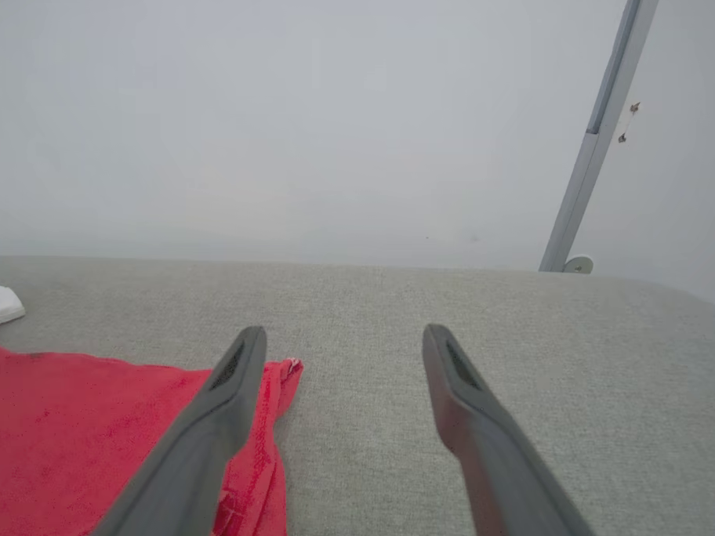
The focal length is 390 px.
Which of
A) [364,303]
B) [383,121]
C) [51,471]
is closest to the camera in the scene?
[51,471]

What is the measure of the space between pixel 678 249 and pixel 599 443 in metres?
0.523

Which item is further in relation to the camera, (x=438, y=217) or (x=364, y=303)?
(x=438, y=217)

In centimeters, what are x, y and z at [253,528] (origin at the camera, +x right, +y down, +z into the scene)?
(-4.7, 11.8, 17.1)

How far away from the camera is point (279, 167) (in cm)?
49.9

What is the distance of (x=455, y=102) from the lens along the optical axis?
45.0cm

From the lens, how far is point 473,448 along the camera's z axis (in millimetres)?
71

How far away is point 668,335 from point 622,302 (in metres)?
0.046

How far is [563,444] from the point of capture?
8.99 inches

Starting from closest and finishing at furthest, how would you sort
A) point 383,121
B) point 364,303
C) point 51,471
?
1. point 51,471
2. point 364,303
3. point 383,121

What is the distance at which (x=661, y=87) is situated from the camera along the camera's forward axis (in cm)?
46.6

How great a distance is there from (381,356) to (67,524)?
7.88 inches

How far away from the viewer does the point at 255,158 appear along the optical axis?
49.2cm

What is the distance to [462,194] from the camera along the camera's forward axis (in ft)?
1.683

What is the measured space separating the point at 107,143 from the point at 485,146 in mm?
482

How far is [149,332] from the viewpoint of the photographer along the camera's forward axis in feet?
0.966

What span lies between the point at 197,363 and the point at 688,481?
0.991 ft

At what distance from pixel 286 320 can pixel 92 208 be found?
1.370ft

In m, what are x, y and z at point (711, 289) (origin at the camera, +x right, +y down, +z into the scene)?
(0.573, 0.035, 0.639)

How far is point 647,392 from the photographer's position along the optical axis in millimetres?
265

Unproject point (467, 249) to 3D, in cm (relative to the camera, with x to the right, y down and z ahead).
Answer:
(15.7, -2.5, 55.9)

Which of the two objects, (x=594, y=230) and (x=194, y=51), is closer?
(x=194, y=51)

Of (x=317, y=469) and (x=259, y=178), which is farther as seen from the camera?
(x=259, y=178)
